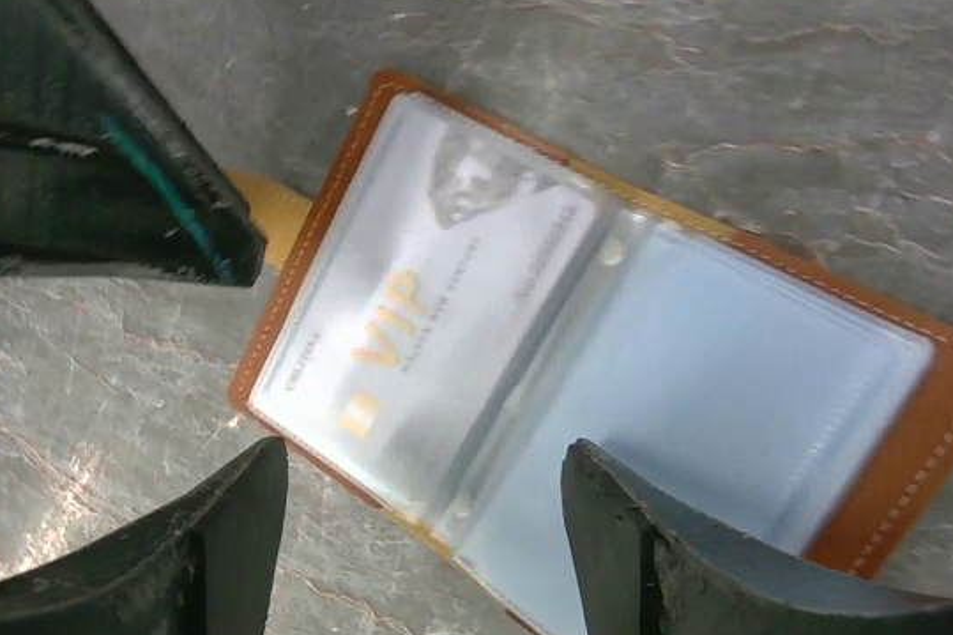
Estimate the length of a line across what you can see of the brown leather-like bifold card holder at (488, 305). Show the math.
Physical size ≈ 15.8 cm
Edge pixels: (281, 270), (890, 551)
Size in pixels = √((890 − 281)² + (551 − 270)²) = 671 px
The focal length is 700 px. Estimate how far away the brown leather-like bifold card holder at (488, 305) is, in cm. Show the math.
Distance = focal length × physical size / size in pixels = 700 × 15.8 / 671 = 16.5 cm
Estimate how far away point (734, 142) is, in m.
0.157
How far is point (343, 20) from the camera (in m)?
0.191
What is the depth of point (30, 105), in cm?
11.8
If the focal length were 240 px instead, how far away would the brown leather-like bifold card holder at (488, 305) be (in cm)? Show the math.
Distance = focal length × physical size / size in pixels = 240 × 15.8 / 671 = 5.7 cm
